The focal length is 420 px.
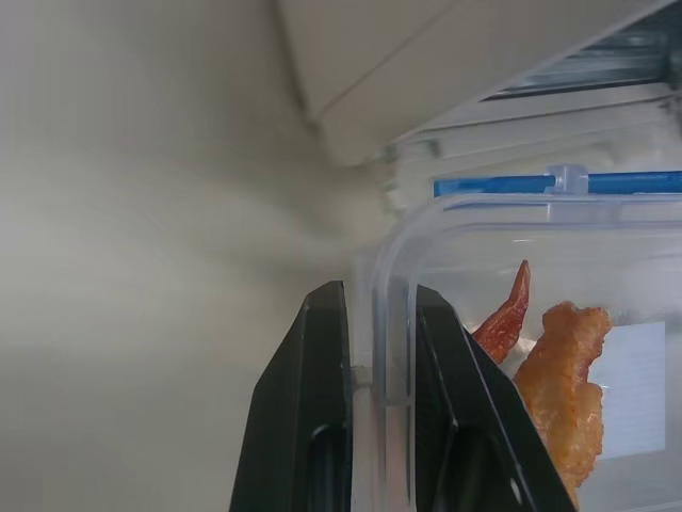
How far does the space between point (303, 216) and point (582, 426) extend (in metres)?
0.106

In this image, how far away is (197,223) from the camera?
13.8 cm

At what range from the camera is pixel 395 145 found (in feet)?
0.525

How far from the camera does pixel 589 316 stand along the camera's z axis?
4.81 inches

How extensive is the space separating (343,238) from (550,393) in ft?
0.270

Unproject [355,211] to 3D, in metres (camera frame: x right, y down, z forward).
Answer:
(0.005, -0.017, 0.156)

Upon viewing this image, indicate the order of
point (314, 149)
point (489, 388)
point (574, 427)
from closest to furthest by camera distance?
point (489, 388) → point (574, 427) → point (314, 149)

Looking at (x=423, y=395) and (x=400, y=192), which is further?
(x=400, y=192)

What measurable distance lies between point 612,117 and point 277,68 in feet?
0.460

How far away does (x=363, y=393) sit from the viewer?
0.279 ft

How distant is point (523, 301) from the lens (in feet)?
0.405

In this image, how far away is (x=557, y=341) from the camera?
0.119 metres

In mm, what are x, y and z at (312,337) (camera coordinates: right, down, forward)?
(-5, 13, 71)

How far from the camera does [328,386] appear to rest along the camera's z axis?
0.064 m

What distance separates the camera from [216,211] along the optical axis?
0.140 metres

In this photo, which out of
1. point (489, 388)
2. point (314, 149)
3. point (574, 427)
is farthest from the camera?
point (314, 149)

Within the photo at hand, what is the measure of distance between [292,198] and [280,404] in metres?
0.098

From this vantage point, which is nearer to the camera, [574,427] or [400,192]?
[574,427]

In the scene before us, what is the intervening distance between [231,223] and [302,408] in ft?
0.304

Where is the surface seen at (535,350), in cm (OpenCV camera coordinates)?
(5.7, 2.7, 12.1)

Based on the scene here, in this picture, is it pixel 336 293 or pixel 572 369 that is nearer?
pixel 336 293

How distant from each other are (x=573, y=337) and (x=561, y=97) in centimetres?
9.7

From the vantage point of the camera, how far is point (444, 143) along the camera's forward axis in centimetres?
16.2
